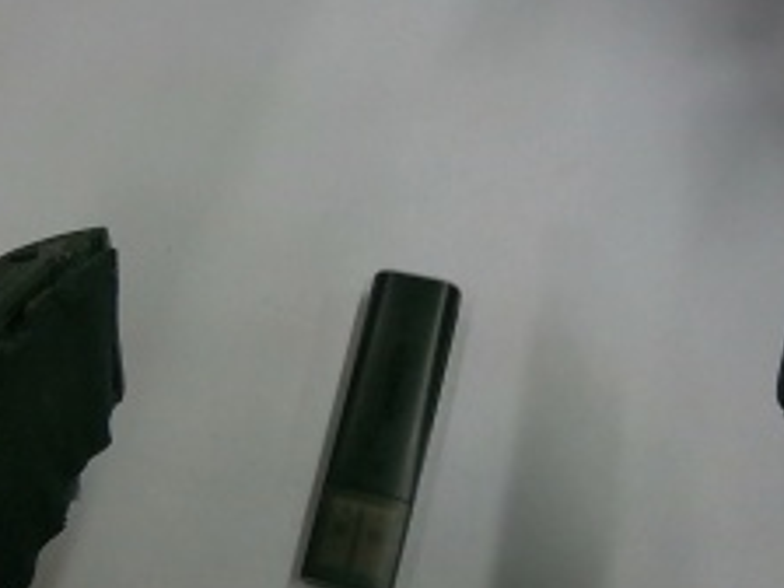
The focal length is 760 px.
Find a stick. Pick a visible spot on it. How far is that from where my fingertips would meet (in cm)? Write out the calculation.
Where the fingertips would meet: at (446, 292), depth ~ 11.4 cm
Stick: at (383, 432), depth ~ 13.8 cm
Ahead = object depth - fingertip depth = 13.8 - 11.4 = 2.4 cm
Right of the fingertips ~ -0.9 cm
Down from the fingertips ~ 2.7 cm
Straight-line distance = sqrt(ahead**2 + right**2 + down**2) = sqrt(2.4**2 + (-0.9)**2 + 2.7**2) = 3.7 cm
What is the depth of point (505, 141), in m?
0.189
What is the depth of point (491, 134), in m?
0.190
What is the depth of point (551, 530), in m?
0.137
